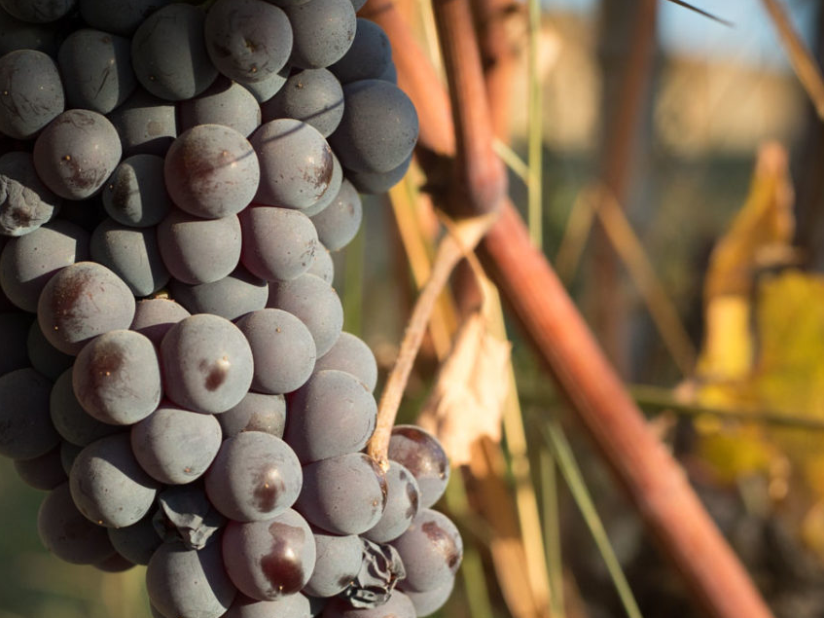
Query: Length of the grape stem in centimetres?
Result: About 4.0 cm.
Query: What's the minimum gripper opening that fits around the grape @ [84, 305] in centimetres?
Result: About 1.3 cm.
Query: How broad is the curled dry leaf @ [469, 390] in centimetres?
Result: About 1.2 cm.
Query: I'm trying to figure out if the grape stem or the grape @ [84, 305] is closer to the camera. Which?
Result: The grape.
